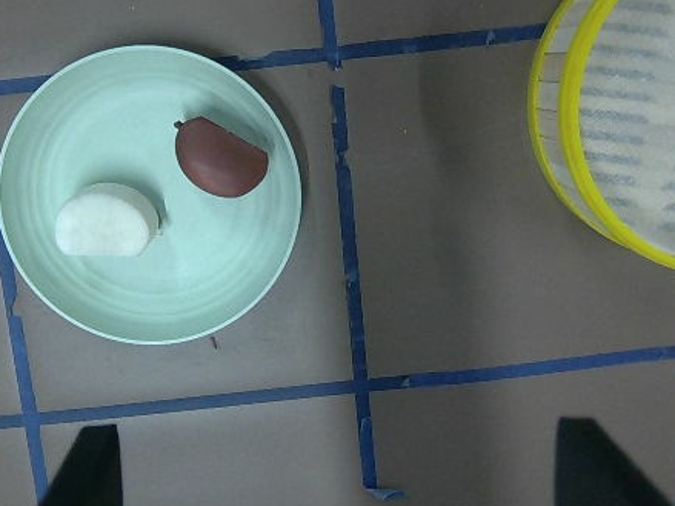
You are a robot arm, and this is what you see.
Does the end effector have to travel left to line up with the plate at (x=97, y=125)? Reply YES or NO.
YES.
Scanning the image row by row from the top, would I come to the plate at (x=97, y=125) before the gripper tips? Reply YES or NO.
YES.
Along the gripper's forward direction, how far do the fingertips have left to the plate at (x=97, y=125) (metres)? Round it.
Close to 0.33 m.
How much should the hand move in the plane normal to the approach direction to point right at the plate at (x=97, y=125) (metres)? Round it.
The gripper should go 0.14 m left and 0.06 m up.
